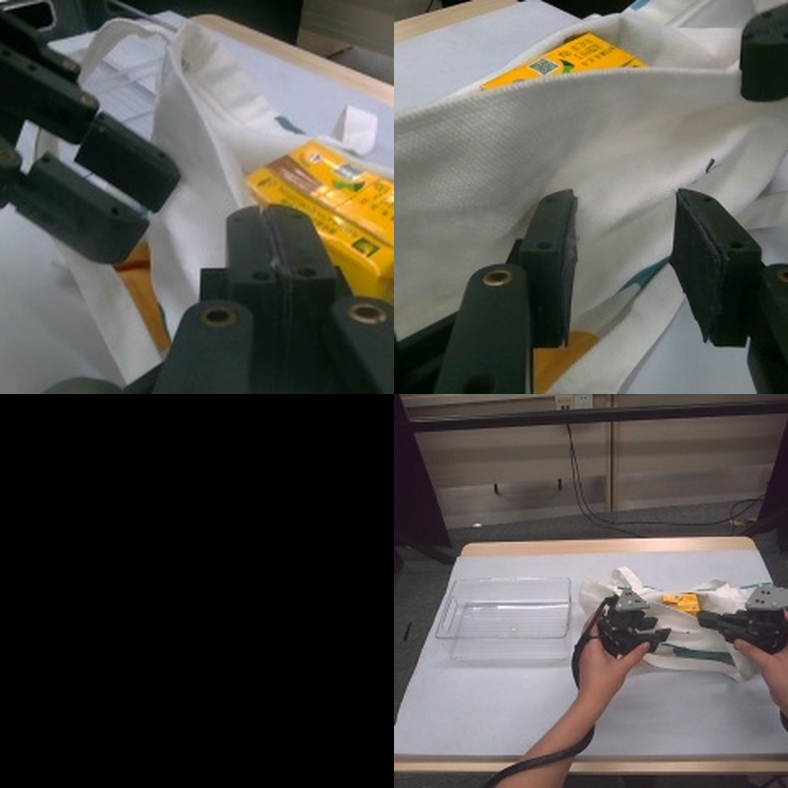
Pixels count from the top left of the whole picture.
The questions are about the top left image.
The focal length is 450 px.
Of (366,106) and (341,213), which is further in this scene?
(366,106)

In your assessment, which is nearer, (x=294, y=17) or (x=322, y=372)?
(x=322, y=372)

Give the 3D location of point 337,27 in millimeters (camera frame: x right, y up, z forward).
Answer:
(526, 631, 1669)

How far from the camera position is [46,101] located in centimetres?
17.0

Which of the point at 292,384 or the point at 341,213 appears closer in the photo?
the point at 292,384

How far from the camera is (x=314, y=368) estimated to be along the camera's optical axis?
0.247 ft

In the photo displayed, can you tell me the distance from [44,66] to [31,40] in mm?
11

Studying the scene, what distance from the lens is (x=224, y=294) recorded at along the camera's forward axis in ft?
0.28

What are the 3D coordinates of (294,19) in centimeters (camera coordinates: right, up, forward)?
(30.0, 54.6, 138.6)

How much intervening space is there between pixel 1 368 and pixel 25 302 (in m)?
0.04

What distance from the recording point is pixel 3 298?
278 millimetres

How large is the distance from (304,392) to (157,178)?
0.11 m

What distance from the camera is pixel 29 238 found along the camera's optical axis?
0.32 metres

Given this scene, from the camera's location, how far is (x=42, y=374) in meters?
0.23

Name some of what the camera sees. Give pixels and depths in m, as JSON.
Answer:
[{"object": "carton", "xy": [366, 226], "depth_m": 0.142}]

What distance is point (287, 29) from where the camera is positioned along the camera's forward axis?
1388 mm

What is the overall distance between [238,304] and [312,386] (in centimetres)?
2.1

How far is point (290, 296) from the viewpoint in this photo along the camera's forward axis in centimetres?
7.7
